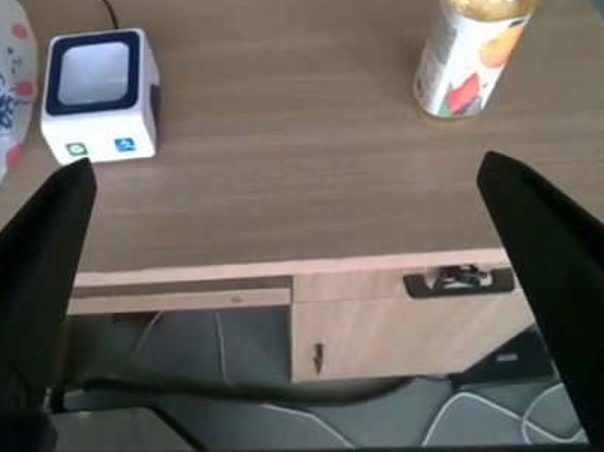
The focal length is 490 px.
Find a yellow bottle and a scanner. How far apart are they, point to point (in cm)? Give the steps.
Yellow bottle: pixel (472, 27), depth ~ 37.5 cm
Scanner: pixel (101, 95), depth ~ 44.4 cm
Gap in the image plane ~ 30.7 cm
Depth gap = 44.4 - 37.5 = 6.9 cm
Straight-line distance = sqrt(gap in the image plane**2 + depth gap**2) = sqrt(30.7**2 + 6.9**2) = 31.5 cm
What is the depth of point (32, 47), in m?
0.525
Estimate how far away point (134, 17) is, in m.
0.590
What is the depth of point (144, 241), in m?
0.431
